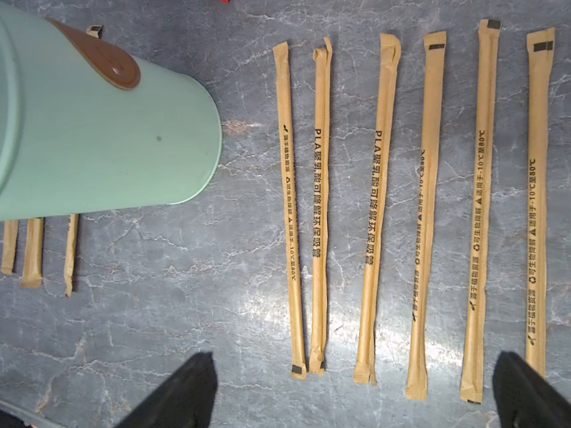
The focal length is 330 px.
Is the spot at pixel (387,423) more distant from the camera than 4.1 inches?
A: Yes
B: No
A
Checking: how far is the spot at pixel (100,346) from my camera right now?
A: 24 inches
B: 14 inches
B
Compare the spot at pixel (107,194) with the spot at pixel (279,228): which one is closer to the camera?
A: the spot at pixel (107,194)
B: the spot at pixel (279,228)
A
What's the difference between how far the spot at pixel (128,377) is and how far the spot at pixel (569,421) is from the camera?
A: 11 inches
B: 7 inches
A
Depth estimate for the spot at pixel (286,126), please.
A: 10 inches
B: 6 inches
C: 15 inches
A
